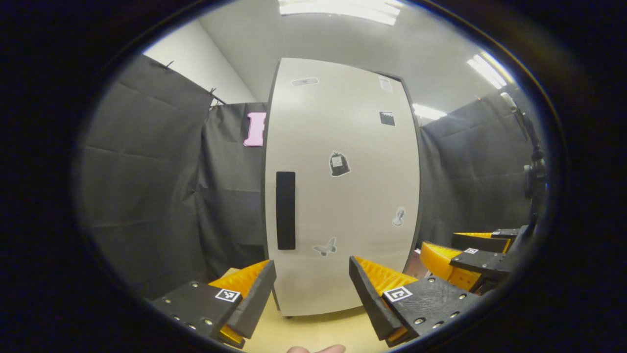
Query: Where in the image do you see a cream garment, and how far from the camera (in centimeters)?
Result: I don't see the cream garment anywhere in the frame.
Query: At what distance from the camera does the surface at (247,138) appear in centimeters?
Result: The surface at (247,138) has a depth from the camera of 101.9 cm.
